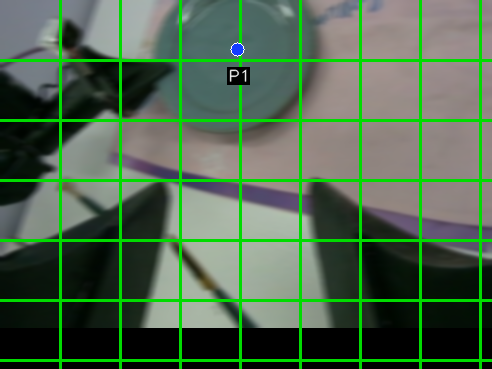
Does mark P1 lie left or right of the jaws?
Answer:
Left!
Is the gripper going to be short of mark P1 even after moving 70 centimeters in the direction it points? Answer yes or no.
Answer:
No.
